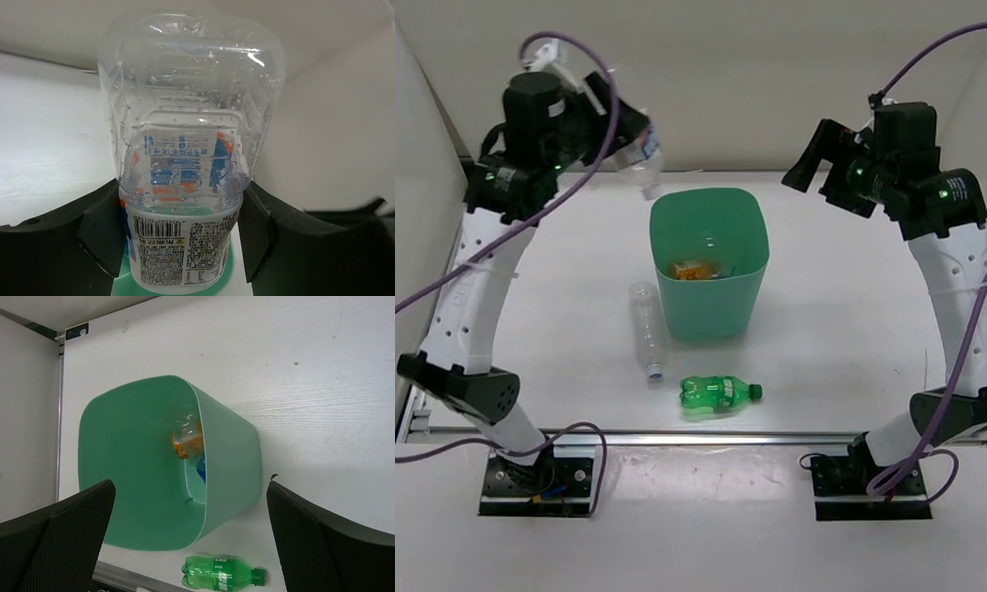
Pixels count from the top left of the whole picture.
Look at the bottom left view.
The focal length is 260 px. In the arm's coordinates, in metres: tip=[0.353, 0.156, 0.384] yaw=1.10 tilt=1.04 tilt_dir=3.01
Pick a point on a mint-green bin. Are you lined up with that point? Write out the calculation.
Mint-green bin: at (234, 459)
Where the gripper would land if lowered straight down: (296, 478)
Gap right in the image ≈ -0.049 m
Gap up in the image ≈ 0.026 m
Image right, in the arm's axes = (cos(yaw), sin(yaw)) = (cos(1.10), sin(1.10)) = (0.454, 0.891)
Image up, in the arm's axes = (-sin(yaw), cos(yaw)) = (-0.891, 0.454)
Move = gap right × image right + gap up × image up = -0.049 × (0.454, 0.891) + 0.026 × (-0.891, 0.454) = (-0.045, -0.032) m
Target = tip + move = (0.353, 0.156) + (-0.045, -0.032) = (0.308, 0.124) m
Distance to move = √((-0.045)² + (-0.032)²) = 0.055 m
Lined up (within 0.02 m)? 0.055 ≥ 0.02, so no
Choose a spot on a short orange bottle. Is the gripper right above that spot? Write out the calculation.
Short orange bottle: at (186, 441)
Where the gripper would land if lowered straight down: (296, 478)
Gap right in the image ≈ -0.186 m
Gap up in the image ≈ 0.068 m
Image right, in the arm's axes = (cos(yaw), sin(yaw)) = (cos(1.10), sin(1.10)) = (0.454, 0.891)
Image up, in the arm's axes = (-sin(yaw), cos(yaw)) = (-0.891, 0.454)
Move = gap right × image right + gap up × image up = -0.186 × (0.454, 0.891) + 0.068 × (-0.891, 0.454) = (-0.145, -0.135) m
Target = tip + move = (0.353, 0.156) + (-0.145, -0.135) = (0.208, 0.021) m
Distance to move = √((-0.145)² + (-0.135)²) = 0.198 m
Lined up (within 0.02 m)? 0.198 ≥ 0.02, so no
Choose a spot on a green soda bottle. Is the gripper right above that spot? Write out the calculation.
Green soda bottle: at (220, 574)
Where the gripper would land if lowered straight down: (296, 478)
Gap right in the image ≈ -0.128 m
Gap up in the image ≈ -0.179 m
Image right, in the arm's axes = (cos(yaw), sin(yaw)) = (cos(1.10), sin(1.10)) = (0.454, 0.891)
Image up, in the arm's axes = (-sin(yaw), cos(yaw)) = (-0.891, 0.454)
Move = gap right × image right + gap up × image up = -0.128 × (0.454, 0.891) + (-0.179) × (-0.891, 0.454) = (0.101, -0.195) m
Target = tip + move = (0.353, 0.156) + (0.101, -0.195) = (0.454, -0.039) m
Distance to move = √(0.101² + (-0.195)²) = 0.220 m
Lined up (within 0.02 m)? 0.220 ≥ 0.02, so no
